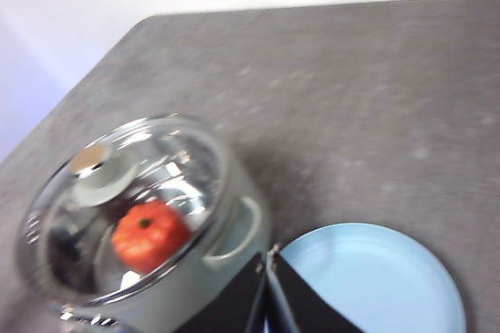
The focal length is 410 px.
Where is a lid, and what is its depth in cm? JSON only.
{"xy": [143, 191], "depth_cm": 52.6}
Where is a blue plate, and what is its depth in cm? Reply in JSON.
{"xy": [374, 275], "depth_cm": 42.7}
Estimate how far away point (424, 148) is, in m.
0.507
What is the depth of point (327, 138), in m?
0.574
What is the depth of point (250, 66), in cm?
75.1
